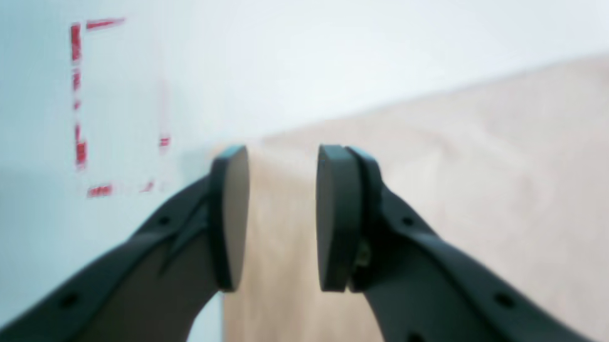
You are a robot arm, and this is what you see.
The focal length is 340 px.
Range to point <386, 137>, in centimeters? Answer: 27.4
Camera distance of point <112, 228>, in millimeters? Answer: 276
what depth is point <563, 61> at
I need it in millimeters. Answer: 273
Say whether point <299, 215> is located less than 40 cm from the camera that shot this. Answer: Yes.
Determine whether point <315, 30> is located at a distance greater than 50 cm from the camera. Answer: No.
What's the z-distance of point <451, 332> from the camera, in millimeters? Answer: 63
